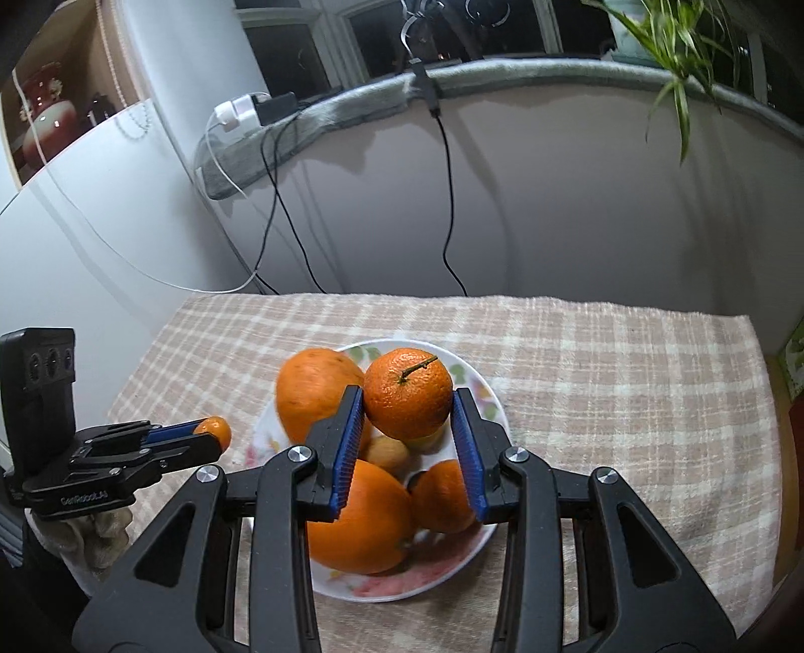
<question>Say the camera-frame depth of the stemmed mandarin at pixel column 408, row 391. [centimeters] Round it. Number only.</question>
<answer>11</answer>
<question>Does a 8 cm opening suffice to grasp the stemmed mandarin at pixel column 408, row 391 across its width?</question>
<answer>Yes</answer>
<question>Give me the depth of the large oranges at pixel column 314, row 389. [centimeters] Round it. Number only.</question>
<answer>16</answer>
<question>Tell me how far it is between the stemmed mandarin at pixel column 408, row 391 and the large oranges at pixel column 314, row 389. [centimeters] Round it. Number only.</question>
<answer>7</answer>
